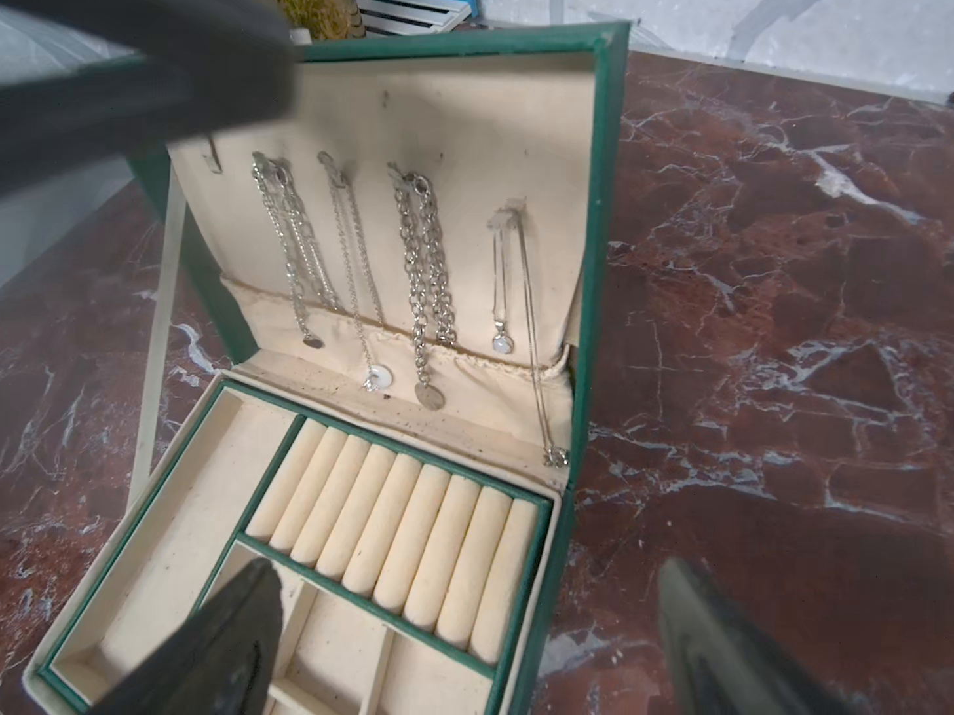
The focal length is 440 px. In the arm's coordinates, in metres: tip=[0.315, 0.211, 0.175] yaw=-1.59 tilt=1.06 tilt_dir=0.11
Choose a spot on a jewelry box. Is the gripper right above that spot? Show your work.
Jewelry box: pixel (401, 503)
Where the gripper would land: (531, 607)
Error right in the picture ≈ -0.063 m
Error up in the picture ≈ 0.043 m
Picture right, in the arm's axes = (cos(yaw), sin(yaw)) = (cos(-1.59), sin(-1.59)) = (-0.019, -1.000)
Picture up, in the arm's axes = (-sin(yaw), cos(yaw)) = (1.000, -0.019)
Move = error right * picture right + error up * picture up = -0.063 * (-0.019, -1.000) + 0.043 * (1.000, -0.019) = (0.044, 0.062) m
Goal = tip + move = (0.315, 0.211) + (0.044, 0.062) = (0.359, 0.273) m
Distance to move = sqrt(0.044^2 + 0.062^2) = 0.076 m
Lined up (within 0.02 m)? 0.076 >= 0.02, so no
